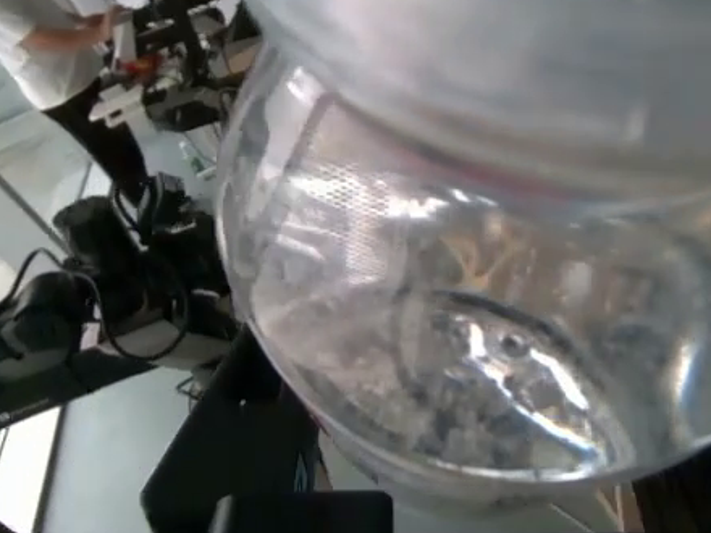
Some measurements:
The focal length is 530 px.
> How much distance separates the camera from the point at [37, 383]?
The depth is 62.3 centimeters.
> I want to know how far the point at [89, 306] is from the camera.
Looks like 60.3 centimeters.
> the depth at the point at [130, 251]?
Somewhere near 58.1 centimeters.
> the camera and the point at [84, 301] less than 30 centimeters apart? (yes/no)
no
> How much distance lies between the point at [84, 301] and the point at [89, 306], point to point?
Somewhere around 0.7 centimeters.
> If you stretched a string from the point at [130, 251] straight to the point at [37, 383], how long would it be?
Straight line: 19.1 centimeters.
